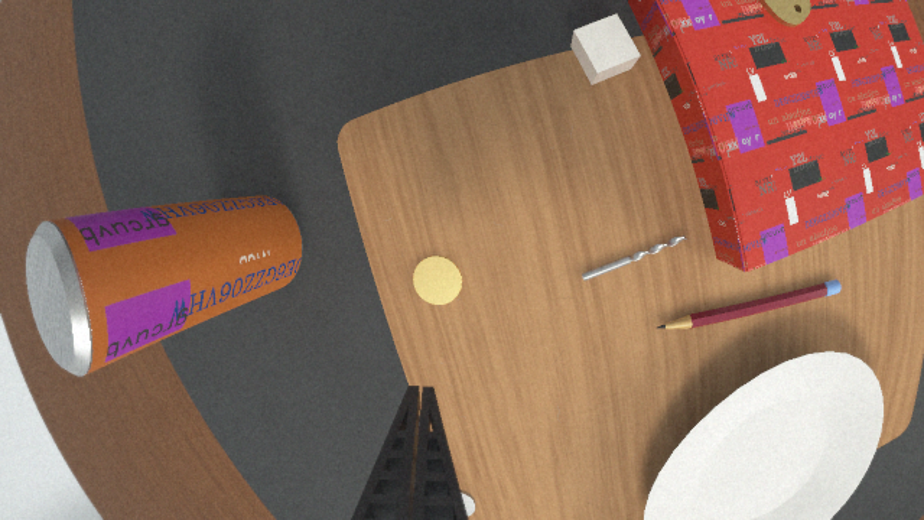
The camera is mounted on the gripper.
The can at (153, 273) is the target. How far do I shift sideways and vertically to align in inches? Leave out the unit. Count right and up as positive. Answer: (-3.5, 1.7)
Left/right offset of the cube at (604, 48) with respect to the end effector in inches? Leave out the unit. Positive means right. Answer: 2.8
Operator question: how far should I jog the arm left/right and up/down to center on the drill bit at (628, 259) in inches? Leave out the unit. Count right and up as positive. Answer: (3.5, 0.7)
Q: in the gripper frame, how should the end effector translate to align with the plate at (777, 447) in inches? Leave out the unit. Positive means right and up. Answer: (7.8, -3.1)
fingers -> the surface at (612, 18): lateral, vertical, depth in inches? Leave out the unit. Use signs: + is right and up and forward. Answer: (3.0, 4.8, 2.9)
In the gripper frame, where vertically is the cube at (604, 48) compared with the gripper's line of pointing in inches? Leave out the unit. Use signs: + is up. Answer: 4.2
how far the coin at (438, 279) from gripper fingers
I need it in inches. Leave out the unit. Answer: 2.9
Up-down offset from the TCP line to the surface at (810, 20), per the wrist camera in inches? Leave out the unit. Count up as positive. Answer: 5.5
